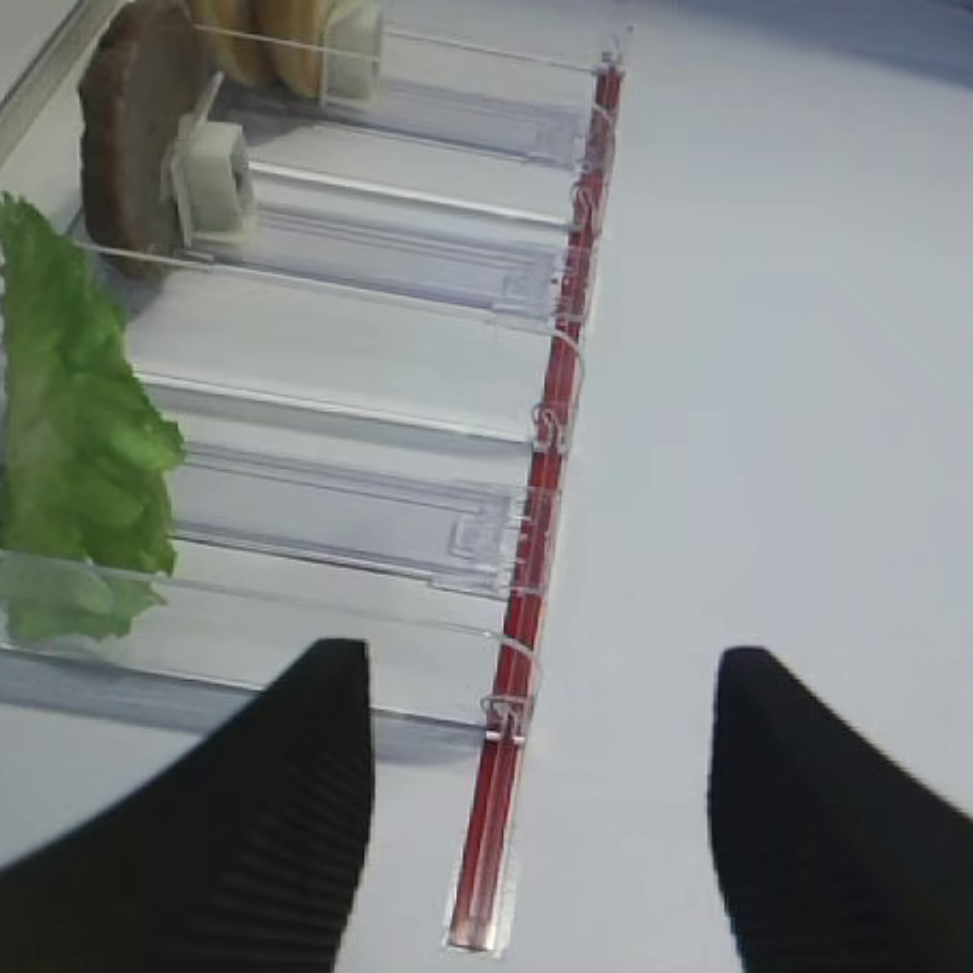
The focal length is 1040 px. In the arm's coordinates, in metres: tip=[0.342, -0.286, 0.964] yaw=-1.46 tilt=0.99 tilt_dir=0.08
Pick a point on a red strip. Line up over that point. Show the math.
Red strip: pixel (547, 429)
Where the gripper would land: (513, 970)
Error right in the picture ~ 0.008 m
Error up in the picture ~ 0.173 m
Picture right, in the arm's axes = (cos(yaw), sin(yaw)) = (cos(-1.46), sin(-1.46)) = (0.111, -0.994)
Picture up, in the arm's axes = (-sin(yaw), cos(yaw)) = (0.994, 0.111)
Move = error right * picture right + error up * picture up = 0.008 * (0.111, -0.994) + 0.173 * (0.994, 0.111) = (0.173, 0.011) m
Goal = tip + move = (0.342, -0.286) + (0.173, 0.011) = (0.515, -0.275) m
Length of the move = sqrt(0.173**2 + 0.011**2) = 0.173 m
Lined up to begin with (within 0.02 m)? 0.173 >= 0.02, so no
